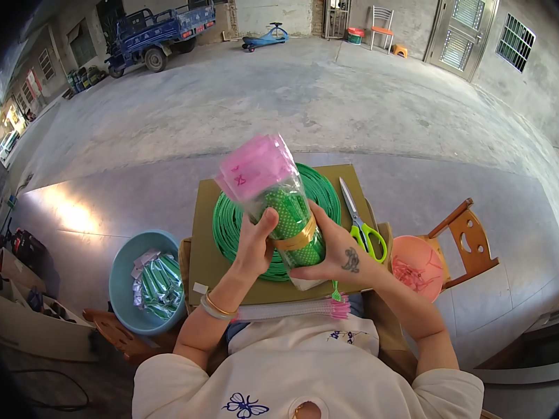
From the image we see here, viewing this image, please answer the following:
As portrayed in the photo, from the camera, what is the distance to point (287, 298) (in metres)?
0.41

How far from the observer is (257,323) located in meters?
0.40

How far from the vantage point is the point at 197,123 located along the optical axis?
63.35 inches

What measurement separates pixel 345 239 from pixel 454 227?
1.881 ft

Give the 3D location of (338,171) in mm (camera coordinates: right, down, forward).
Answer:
(162, -105, 569)

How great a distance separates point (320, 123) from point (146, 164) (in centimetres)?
135.9

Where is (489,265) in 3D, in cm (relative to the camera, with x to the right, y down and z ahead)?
(62.0, 17.0, 38.6)

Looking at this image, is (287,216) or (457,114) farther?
(457,114)

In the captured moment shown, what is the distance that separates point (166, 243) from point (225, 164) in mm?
620

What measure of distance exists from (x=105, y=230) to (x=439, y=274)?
1793 millimetres

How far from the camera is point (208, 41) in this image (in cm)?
276.1

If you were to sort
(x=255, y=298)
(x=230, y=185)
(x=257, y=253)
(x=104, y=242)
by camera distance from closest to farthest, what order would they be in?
(x=230, y=185) → (x=257, y=253) → (x=255, y=298) → (x=104, y=242)

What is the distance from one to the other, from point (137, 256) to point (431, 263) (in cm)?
104.2

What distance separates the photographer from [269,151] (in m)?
0.23

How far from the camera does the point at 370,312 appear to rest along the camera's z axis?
450mm

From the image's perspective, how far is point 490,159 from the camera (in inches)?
50.08

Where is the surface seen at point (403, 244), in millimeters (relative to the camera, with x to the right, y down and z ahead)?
(409, 118, 617)

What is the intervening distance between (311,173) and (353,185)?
128mm

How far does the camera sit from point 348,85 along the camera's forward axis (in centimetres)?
181.9

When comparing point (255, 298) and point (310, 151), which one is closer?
point (255, 298)

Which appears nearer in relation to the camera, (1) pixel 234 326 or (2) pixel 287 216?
(2) pixel 287 216

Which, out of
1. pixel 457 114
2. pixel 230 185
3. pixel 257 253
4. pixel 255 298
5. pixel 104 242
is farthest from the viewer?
pixel 457 114

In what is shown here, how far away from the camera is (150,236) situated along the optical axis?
67.6cm
